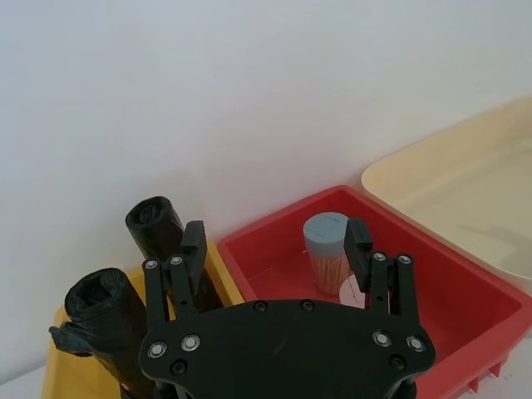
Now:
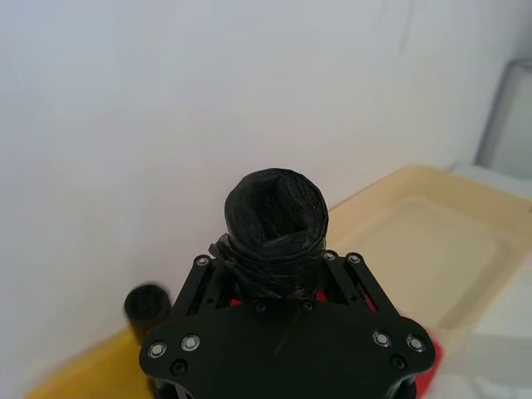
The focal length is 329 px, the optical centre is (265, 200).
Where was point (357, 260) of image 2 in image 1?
on the gripper
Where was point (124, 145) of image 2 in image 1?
[125, 45]
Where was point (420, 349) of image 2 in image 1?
on the gripper
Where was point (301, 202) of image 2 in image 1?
moved
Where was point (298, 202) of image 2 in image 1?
moved
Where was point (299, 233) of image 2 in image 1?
moved
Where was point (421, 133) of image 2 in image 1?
out of view
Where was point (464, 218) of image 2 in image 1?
out of view
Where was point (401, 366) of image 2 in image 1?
on the gripper
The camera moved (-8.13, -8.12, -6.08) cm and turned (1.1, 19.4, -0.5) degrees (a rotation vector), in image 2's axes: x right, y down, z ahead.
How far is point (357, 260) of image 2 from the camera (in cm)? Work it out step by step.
In image 1: it moves with the camera, so can't triangulate
Depth by eye ≈ 15.3 cm
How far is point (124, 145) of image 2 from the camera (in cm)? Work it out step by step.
In image 1: (125, 45)
Lens distortion: small
Without the rotation = (125, 45) rotated by (-1.1, -19.4, 0.5) degrees = (-31, 14)
Shift in x = -31 − 124 = -155 px
Pixels from centre = -31 − 265 = -296 px
Depth = (focal length × move right − pixels from centre × move ahead) ÷ shift = (329 × (-8.13) − (-296) × (-6.08)) ÷ (-155) = (-2674.77 − 1799.68) ÷ (-155) = -4474.45 ÷ (-155) = 28.9 cm
